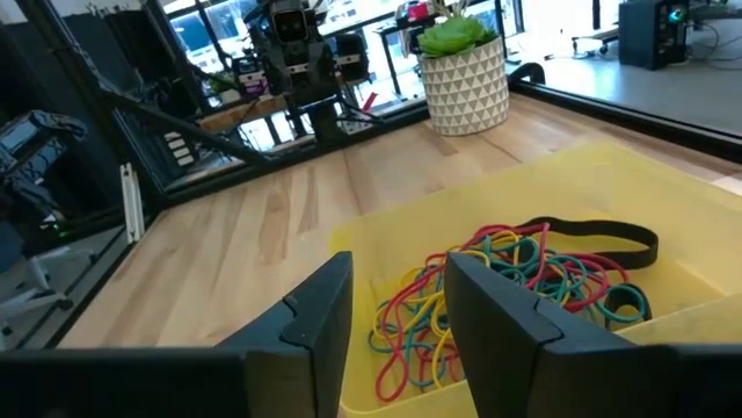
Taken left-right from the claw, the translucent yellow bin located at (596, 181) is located 19.4 cm right.
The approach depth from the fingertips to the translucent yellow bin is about 22.9 cm.
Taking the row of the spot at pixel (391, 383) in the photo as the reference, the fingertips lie above it.
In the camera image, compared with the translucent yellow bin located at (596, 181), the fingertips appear lower.
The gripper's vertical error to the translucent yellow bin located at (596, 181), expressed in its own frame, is 4.1 cm down.
